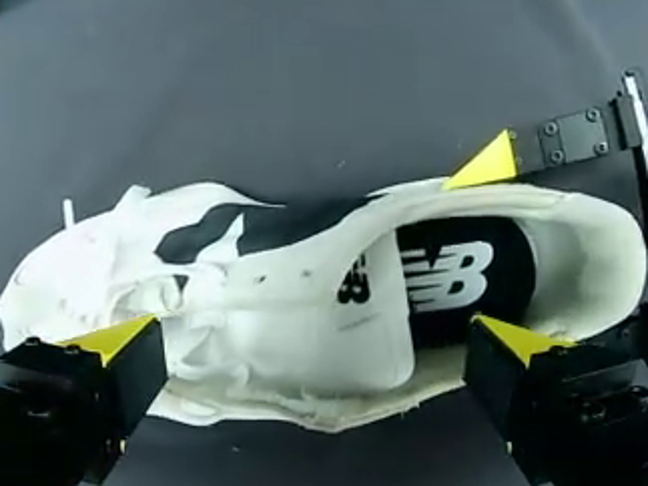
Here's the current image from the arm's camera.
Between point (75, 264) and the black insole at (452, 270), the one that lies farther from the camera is the black insole at (452, 270).
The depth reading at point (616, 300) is 5 in.
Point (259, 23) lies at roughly 9 in from the camera.
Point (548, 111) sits 9 in from the camera.
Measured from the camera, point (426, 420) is 9 in away.
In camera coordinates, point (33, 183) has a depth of 9 in.
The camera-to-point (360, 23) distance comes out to 9 in.
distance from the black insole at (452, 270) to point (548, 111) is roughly 5 in
